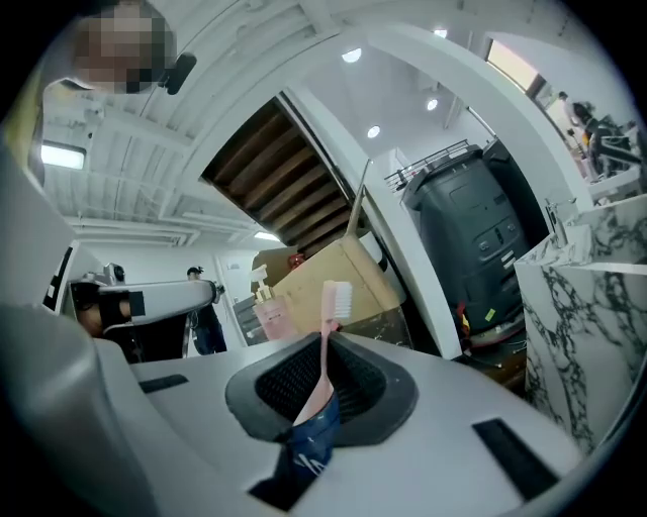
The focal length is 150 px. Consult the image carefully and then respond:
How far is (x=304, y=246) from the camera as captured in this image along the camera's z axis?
8.840 ft

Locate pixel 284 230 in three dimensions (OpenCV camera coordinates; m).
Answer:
(-0.655, -0.424, 2.429)

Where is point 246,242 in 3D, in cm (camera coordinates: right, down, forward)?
(-184.6, -32.5, 335.5)

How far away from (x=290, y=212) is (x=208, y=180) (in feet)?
3.866

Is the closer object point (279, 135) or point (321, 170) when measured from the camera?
point (279, 135)

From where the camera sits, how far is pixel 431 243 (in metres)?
0.801

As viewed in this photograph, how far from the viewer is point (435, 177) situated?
641mm

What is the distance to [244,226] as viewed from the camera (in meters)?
2.684

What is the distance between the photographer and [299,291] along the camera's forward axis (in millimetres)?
559

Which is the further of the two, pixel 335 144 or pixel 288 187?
pixel 288 187

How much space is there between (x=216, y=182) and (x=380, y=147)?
22.028 feet

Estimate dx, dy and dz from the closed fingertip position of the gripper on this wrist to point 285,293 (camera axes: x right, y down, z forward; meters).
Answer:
(-0.149, 0.093, 0.483)

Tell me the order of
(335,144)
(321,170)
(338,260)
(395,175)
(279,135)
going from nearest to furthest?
(338,260) < (335,144) < (279,135) < (321,170) < (395,175)

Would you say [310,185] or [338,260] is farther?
[310,185]

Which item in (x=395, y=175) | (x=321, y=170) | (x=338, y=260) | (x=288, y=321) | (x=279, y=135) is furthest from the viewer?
(x=395, y=175)

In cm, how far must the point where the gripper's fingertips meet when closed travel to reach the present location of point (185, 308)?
11.0

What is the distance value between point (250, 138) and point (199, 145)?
0.530 metres

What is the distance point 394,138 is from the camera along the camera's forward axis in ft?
17.141

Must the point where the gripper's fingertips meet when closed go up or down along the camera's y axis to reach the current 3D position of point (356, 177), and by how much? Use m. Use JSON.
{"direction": "up", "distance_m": 0.511}

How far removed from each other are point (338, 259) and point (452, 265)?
2.246 feet

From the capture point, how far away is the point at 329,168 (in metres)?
1.728

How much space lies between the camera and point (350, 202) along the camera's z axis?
2139 mm

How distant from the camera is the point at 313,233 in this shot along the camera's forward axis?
2540 millimetres

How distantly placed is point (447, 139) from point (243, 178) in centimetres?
714.9

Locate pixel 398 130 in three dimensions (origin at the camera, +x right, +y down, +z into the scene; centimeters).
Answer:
(298.6, -508.8, 476.7)

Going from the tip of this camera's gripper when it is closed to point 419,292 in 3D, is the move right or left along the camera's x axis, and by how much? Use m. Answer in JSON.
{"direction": "right", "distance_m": 0.455}

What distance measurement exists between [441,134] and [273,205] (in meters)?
6.854
